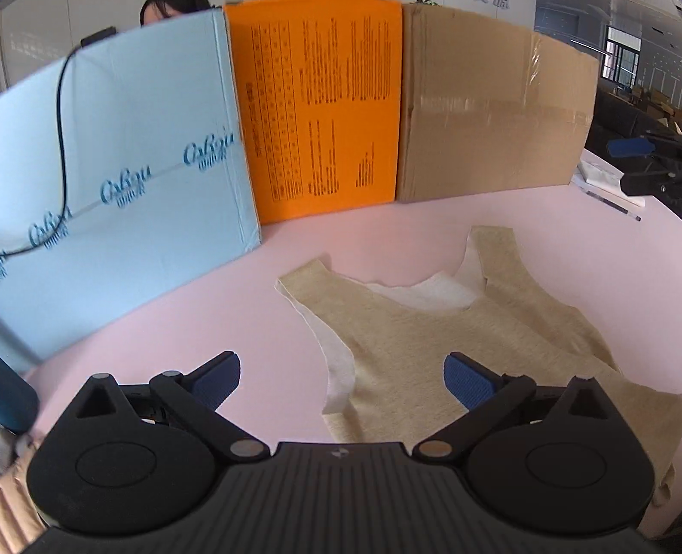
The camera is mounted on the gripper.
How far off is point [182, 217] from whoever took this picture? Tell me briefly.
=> Its depth is about 289 mm.
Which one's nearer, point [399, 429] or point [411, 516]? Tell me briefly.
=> It looks like point [411, 516] is nearer.
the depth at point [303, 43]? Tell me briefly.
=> Around 278 mm.
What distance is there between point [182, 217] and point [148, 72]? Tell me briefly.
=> approx 147 mm
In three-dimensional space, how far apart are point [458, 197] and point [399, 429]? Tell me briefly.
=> Around 372 mm, point to point.
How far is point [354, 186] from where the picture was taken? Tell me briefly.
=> The depth is 420 mm.
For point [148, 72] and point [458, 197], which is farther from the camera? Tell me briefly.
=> Farther: point [458, 197]
